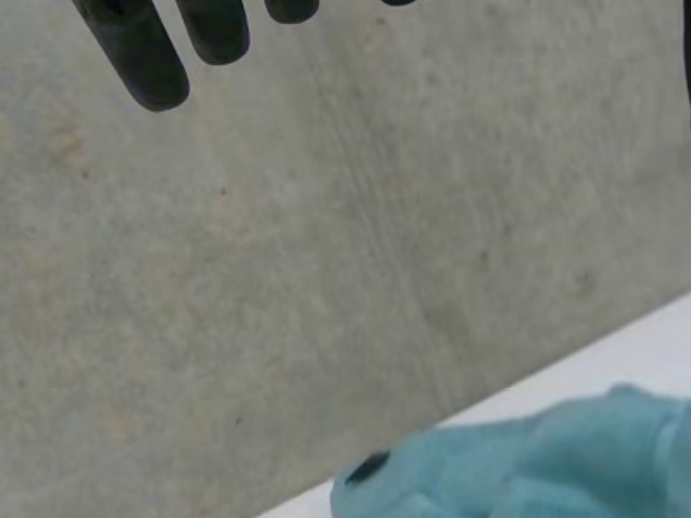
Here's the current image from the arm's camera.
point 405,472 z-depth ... 567 mm
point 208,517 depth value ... 691 mm
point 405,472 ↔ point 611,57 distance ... 527 mm
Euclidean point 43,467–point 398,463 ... 332 mm
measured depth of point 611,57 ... 758 mm
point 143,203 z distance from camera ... 657 mm
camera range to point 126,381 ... 666 mm
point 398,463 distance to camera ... 582 mm
